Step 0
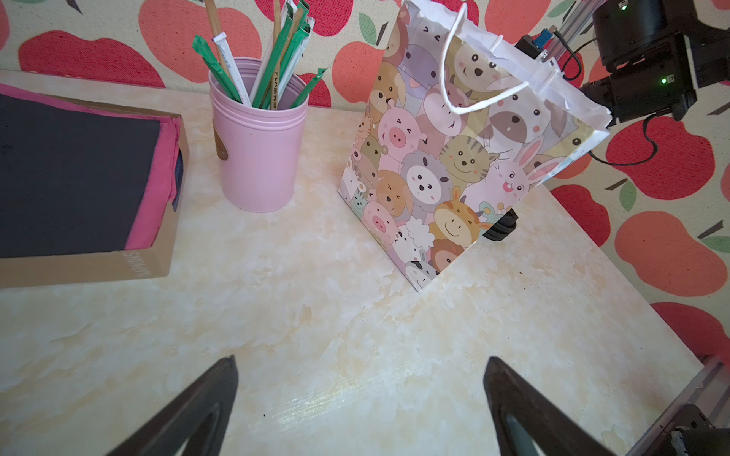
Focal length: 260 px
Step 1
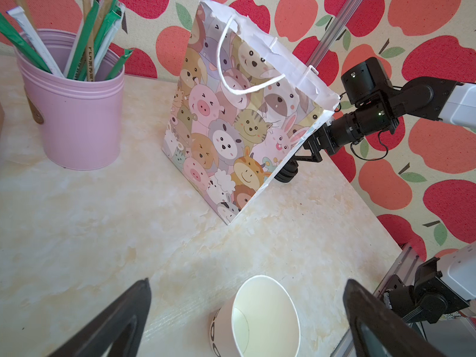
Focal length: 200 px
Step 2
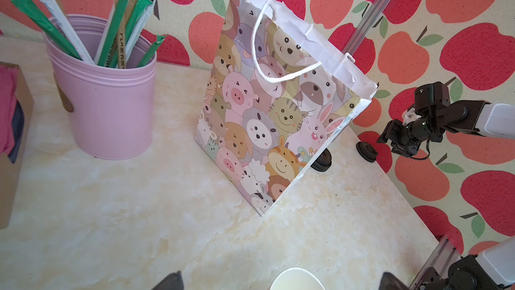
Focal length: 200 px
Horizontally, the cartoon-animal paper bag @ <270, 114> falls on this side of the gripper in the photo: left
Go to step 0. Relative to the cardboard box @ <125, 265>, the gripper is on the right.
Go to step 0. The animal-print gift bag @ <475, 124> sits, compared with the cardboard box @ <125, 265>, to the right in the photo.
